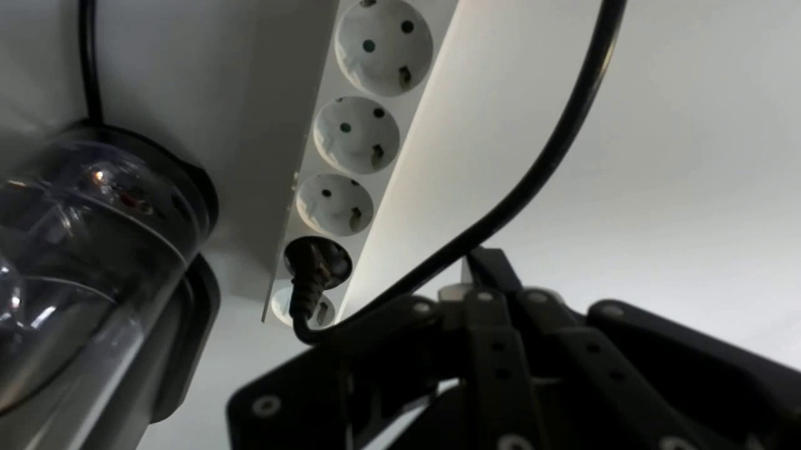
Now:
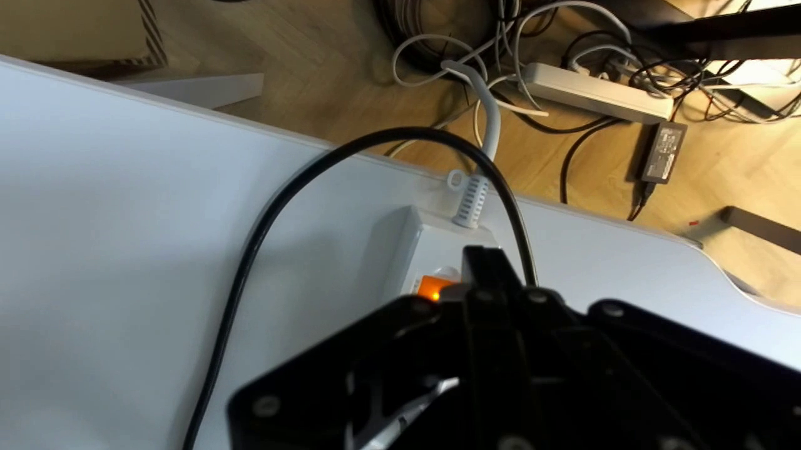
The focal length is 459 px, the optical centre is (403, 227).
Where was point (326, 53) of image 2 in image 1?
out of view
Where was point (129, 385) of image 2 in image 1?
out of view
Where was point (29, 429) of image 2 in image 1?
out of view
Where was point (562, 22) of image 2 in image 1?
out of view
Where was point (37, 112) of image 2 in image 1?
out of view
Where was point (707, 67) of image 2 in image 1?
out of view
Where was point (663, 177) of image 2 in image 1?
out of view
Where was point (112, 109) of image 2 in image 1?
out of view
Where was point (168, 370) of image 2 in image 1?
out of view
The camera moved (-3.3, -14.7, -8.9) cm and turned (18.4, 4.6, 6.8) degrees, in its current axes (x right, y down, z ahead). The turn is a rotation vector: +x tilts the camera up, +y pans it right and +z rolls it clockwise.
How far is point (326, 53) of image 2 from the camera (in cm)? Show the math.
Match in image 1: out of view, so can't triangulate
Depth: about 94.5 cm
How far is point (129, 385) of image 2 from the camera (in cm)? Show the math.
Match in image 1: out of view, so can't triangulate
Depth: about 30.5 cm
